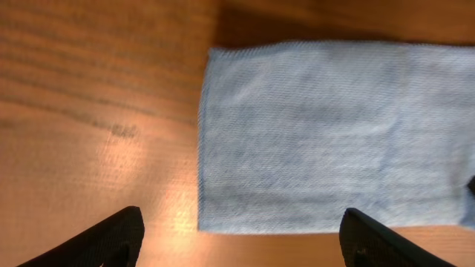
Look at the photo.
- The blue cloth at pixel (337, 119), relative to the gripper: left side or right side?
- Right, no doubt.
